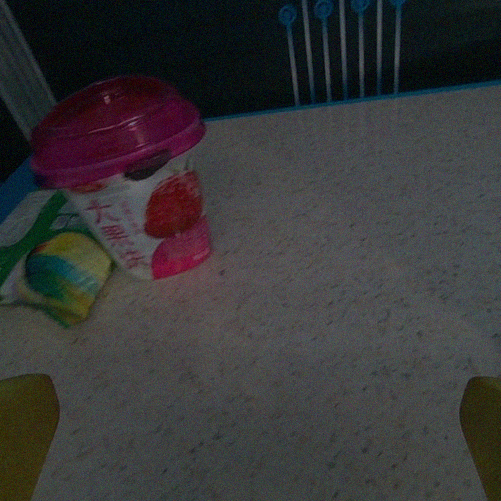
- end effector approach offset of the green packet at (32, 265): 16.7 centimetres.
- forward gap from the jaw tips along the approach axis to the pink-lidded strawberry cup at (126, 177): 13.9 centimetres.
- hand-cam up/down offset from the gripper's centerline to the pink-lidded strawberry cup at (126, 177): Up by 1.0 centimetres.
